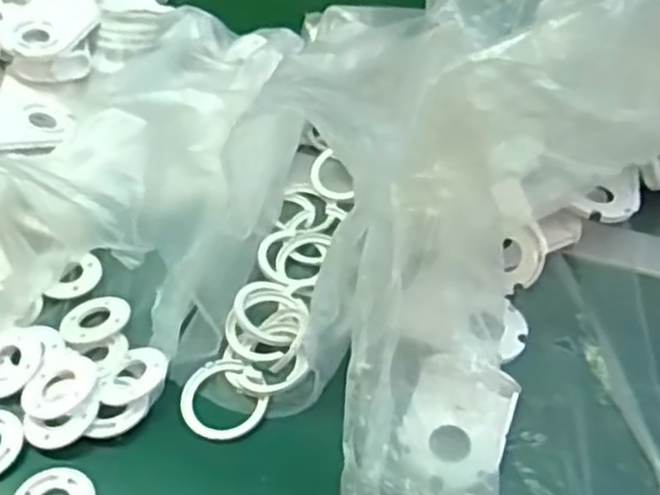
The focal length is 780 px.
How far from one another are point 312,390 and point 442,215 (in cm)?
13.0

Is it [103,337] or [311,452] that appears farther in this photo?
[103,337]

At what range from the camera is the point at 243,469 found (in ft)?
1.437

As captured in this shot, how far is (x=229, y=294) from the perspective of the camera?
513mm

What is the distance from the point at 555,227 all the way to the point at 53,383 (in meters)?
0.351

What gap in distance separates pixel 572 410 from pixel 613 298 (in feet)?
0.312

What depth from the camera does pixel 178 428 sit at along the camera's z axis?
45.6 cm

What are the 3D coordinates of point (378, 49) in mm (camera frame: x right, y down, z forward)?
(38, -154, 606)

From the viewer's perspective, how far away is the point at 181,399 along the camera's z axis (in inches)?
18.46

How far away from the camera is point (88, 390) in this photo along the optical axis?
457 millimetres

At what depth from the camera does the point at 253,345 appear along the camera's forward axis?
495 millimetres

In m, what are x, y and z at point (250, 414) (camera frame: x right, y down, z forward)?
(-0.047, 0.098, 0.460)

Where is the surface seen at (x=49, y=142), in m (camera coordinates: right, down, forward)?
(-0.211, -0.079, 0.589)

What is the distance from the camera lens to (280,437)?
1.474 ft

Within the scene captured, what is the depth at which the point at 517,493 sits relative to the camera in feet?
1.407

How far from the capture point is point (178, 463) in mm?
440

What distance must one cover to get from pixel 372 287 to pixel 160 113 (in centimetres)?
20.5

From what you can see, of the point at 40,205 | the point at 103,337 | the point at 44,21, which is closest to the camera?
the point at 40,205

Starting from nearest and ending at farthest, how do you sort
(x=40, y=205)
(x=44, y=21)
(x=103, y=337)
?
(x=40, y=205), (x=103, y=337), (x=44, y=21)

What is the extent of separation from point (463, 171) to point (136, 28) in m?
0.338

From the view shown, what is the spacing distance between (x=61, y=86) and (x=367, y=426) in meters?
0.396

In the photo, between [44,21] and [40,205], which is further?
[44,21]
